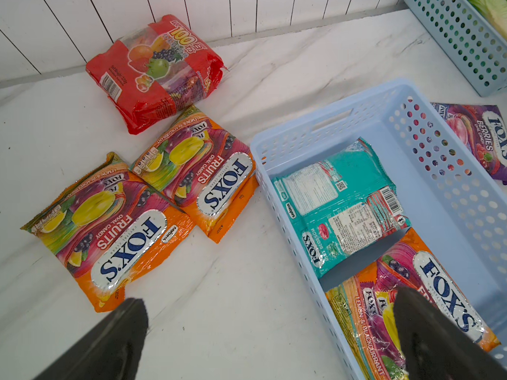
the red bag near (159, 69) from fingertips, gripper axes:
left 0.14 m; up 0.04 m; forward 0.31 m
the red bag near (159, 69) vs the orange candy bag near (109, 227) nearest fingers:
the orange candy bag
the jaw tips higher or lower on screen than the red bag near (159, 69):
lower
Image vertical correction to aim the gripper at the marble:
down
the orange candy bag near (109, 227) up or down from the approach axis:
down
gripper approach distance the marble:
0.12 m
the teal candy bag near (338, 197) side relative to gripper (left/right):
right
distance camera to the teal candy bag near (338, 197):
0.32 m
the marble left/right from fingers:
left 0.02 m
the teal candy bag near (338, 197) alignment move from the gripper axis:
right 0.11 m; down 0.09 m
